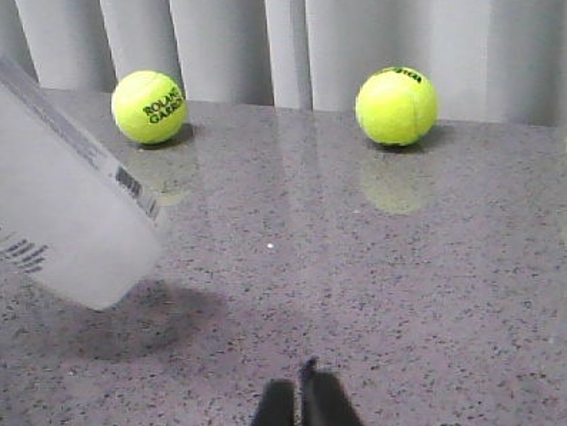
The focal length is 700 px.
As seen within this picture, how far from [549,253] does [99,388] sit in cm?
27.8

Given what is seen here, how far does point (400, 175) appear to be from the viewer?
1.829 ft

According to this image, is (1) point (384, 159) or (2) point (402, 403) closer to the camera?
(2) point (402, 403)

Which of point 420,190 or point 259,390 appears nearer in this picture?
point 259,390

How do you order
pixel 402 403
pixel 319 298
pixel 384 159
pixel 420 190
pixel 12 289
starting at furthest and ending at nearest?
pixel 384 159 > pixel 420 190 > pixel 12 289 > pixel 319 298 > pixel 402 403

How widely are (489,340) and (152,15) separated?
0.55m

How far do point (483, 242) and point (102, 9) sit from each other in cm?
55.7

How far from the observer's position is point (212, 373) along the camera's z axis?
0.36 metres

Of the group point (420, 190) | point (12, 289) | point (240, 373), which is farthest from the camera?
point (420, 190)

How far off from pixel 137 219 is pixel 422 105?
30.5 cm

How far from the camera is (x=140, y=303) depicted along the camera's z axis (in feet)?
1.40

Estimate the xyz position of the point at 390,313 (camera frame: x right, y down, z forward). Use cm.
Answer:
(6.0, 5.7, 39.4)

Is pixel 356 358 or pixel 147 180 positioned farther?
pixel 147 180

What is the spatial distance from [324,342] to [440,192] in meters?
0.20

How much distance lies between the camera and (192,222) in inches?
20.44

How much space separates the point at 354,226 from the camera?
49.1cm

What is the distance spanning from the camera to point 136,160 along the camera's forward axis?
636 mm

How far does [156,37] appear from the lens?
2.581ft

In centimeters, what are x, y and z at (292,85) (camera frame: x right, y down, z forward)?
(0.9, -12.9, 71.8)

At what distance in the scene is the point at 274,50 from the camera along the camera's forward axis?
0.71 metres

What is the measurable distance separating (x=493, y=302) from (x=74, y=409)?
0.23 m

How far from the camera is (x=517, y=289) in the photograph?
1.327ft

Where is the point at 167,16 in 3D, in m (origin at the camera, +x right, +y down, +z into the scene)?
(-0.124, -0.211, 0.769)
